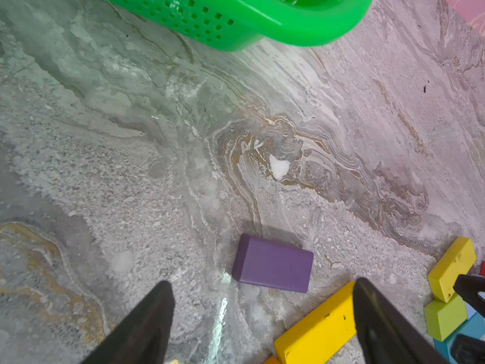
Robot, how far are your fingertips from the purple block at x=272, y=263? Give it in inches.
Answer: 3.5 inches
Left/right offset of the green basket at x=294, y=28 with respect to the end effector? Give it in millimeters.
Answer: 13 millimeters right
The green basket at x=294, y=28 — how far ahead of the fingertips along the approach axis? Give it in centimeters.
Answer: 5.5 centimeters
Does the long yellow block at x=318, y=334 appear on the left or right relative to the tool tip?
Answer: right
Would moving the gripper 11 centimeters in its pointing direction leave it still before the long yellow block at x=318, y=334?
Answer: nope
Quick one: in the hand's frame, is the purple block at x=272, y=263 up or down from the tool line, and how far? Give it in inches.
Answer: 2.4 inches down
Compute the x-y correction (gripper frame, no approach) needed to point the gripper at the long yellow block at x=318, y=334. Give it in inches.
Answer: 1.7 inches right / 4.6 inches down
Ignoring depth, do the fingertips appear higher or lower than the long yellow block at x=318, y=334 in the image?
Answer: higher
